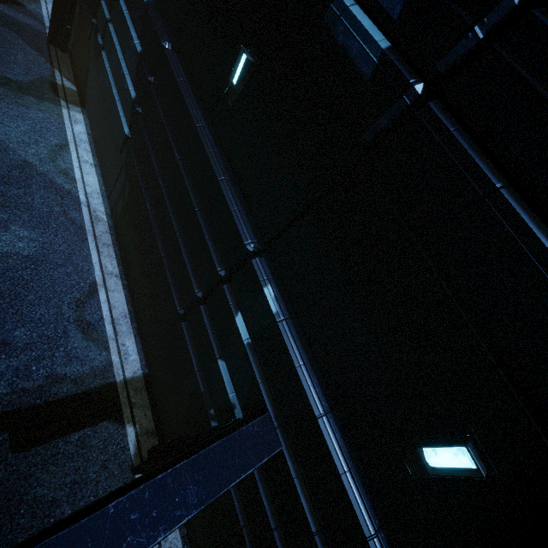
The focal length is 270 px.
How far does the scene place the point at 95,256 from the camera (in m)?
9.04

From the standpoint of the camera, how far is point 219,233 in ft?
17.7

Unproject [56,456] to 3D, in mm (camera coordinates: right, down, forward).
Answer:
(-4915, 4123, 6180)

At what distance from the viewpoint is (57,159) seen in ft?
32.5

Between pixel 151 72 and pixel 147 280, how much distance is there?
5.72 meters

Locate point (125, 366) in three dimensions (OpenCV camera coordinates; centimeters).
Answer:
(-433, 271, 798)

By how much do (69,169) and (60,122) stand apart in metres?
2.48

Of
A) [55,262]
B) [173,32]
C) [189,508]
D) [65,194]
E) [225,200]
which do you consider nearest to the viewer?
[189,508]

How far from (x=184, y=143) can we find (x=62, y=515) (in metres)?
8.44

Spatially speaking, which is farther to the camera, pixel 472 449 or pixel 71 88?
pixel 71 88

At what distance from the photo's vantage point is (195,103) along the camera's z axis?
617cm

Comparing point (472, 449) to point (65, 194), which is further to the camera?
point (65, 194)

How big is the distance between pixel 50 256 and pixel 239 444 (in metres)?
8.04

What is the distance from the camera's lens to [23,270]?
7559 millimetres

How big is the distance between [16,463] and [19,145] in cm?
955

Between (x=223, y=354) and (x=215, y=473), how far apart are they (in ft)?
7.42

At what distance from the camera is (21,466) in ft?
19.0

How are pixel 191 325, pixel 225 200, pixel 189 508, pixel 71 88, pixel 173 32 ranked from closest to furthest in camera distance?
1. pixel 189 508
2. pixel 225 200
3. pixel 191 325
4. pixel 173 32
5. pixel 71 88

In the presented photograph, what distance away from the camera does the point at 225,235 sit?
17.3 ft

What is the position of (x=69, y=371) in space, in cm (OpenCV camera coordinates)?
(-530, 252, 711)

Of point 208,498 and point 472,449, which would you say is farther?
point 208,498

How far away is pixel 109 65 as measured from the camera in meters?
9.50

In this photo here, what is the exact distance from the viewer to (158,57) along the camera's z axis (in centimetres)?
699
